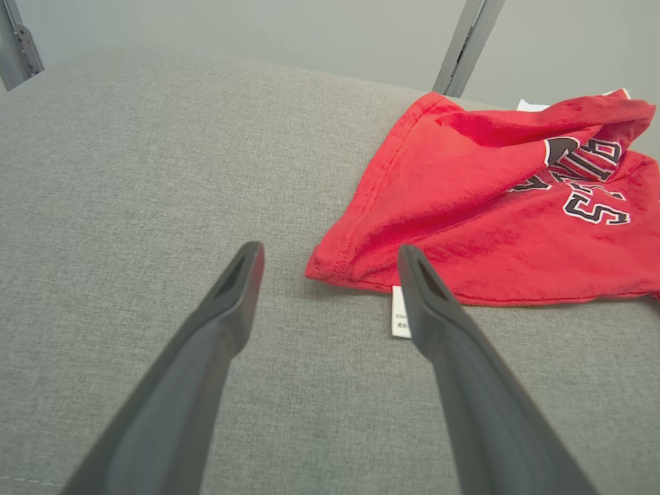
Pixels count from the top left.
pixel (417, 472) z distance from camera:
0.176 m
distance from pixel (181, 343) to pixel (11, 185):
0.255 m
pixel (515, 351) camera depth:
0.215 m
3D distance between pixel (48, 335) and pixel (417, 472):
0.208 m
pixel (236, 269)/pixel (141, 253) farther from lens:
pixel (141, 253)
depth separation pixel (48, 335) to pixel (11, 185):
0.051 m
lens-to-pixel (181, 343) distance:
0.069 m
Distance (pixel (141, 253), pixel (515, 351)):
0.244 m
